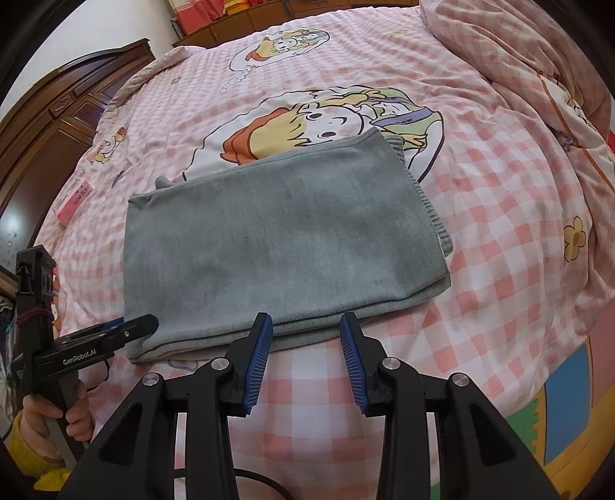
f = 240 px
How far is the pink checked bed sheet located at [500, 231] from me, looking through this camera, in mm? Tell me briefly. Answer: Estimated at 147 millimetres.
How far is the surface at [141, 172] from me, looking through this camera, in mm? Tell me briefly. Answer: Estimated at 331 millimetres.
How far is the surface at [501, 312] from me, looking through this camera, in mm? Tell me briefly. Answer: Estimated at 131 millimetres.
